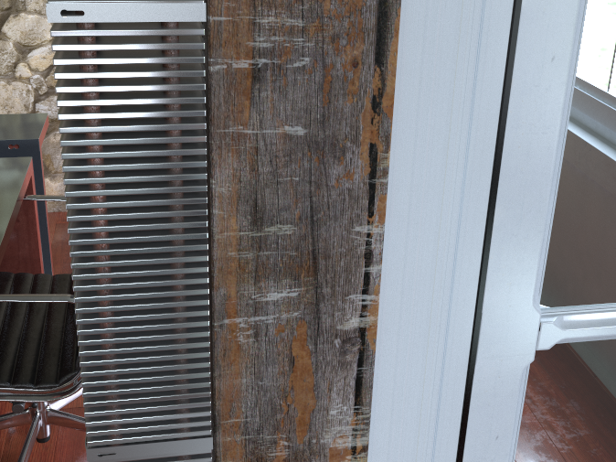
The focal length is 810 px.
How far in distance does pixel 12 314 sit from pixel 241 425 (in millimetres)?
1545

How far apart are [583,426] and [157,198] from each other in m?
0.53

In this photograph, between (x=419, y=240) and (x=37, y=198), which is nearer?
(x=419, y=240)

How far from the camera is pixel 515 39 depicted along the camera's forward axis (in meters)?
0.66

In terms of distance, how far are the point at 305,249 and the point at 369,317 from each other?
0.32 feet

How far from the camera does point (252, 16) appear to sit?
0.61 metres

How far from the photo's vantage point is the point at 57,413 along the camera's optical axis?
2229 mm

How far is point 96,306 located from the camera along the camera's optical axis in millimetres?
682

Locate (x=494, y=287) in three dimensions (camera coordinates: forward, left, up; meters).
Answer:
(0.77, -0.18, -0.05)

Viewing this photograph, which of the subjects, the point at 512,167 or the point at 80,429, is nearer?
the point at 512,167

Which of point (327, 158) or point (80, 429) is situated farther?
point (80, 429)

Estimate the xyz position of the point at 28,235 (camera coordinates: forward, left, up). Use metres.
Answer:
(2.45, 0.85, -0.01)

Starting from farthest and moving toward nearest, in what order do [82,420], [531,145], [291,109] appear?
[82,420]
[531,145]
[291,109]

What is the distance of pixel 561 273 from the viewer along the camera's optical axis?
793 millimetres

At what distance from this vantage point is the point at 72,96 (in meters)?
0.61

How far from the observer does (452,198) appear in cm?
72

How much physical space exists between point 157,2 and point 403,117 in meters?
0.22

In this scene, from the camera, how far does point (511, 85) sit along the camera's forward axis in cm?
68

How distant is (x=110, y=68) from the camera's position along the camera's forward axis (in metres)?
0.61

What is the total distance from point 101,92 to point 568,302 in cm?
49

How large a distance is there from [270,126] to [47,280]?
6.05ft

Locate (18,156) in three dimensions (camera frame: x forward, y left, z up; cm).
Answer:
(254, 92, 23)

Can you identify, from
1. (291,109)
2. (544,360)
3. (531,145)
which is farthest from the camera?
(544,360)
